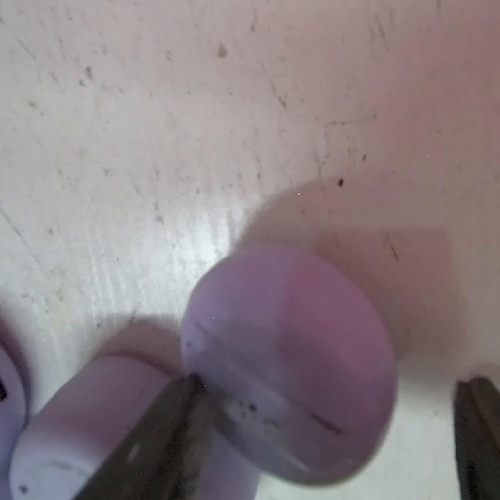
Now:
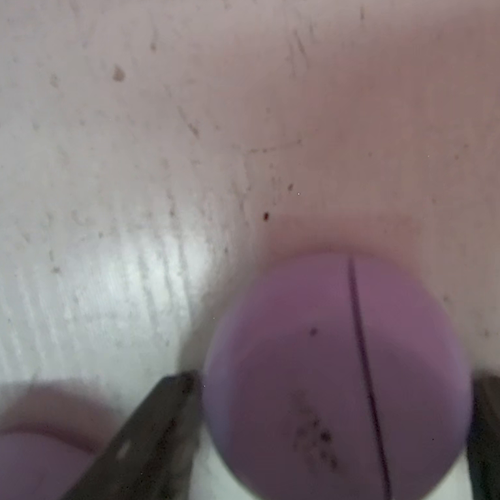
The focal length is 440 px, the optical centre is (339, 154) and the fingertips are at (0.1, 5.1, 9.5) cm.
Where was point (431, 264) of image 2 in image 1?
[491, 236]
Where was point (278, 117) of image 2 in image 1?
[357, 93]
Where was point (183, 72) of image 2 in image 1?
[277, 51]
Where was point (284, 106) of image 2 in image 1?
[363, 84]
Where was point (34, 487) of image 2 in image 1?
[134, 398]
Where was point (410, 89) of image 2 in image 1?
[479, 72]
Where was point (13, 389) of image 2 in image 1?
[117, 319]
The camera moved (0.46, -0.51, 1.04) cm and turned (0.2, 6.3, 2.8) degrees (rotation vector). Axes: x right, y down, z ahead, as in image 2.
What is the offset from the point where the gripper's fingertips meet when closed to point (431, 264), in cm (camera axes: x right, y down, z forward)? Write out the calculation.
Same point in image 1: (491, 236)
Lens distortion: small
With the camera's turn undone = (491, 236) rotated by (-0.2, -6.3, -2.8) degrees = (442, 229)
Disparity in y = 229 − 264 = -35 px
Pixels from centre = 229 − 154 = 75 px
Depth = (focal length × move down − pixels from centre × move ahead) ÷ disparity = (440 × (-0.51) − 75 × 1.04) ÷ (-35) = (-224.4 − 78) ÷ (-35) = -302.4 ÷ (-35) = 8.6 cm
Right of the camera ≈ 1.8 cm
Down from the camera ≈ 2.0 cm
From the fingertips = (right, down, depth) − fingertips = (1.8, 2.0, 8.6) − (0.1, 5.1, 9.5) = (1.7, -3.1, -0.9) cm
Would closing now pinch that exact spot? no
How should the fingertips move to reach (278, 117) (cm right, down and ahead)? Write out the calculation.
Same point in image 1: (357, 93)
Lens distortion: small
With the camera's turn undone = (357, 93) rotated by (-0.2, -6.3, -2.8) degrees = (306, 95)
Disparity in x = 306 − 278 = 28 px
Pixels from centre = 306 − 339 = -33 px
Depth = (focal length × move right − pixels from centre × move ahead) ÷ disparity = (440 × 0.46 − (-33) × 1.04) ÷ 28 = (202.4 − (-34.32)) ÷ 28 = 236.72 ÷ 28 = 8.5 cm
Right of the camera = (x − centre x) × depth ÷ focal length = (278 − 339) × 8.5 ÷ 440 = -1.2 cm
Down from the camera = (y − centre y) × depth ÷ focal length = (117 − 154) × 8.5 ÷ 440 = -0.7 cm
From the fingertips = (right, down, depth) − fingertips = (-1.2, -0.7, 8.5) − (0.1, 5.1, 9.5) = (-1.3, -5.8, -1.0) cm
Would closing now pinch that exact spot? no
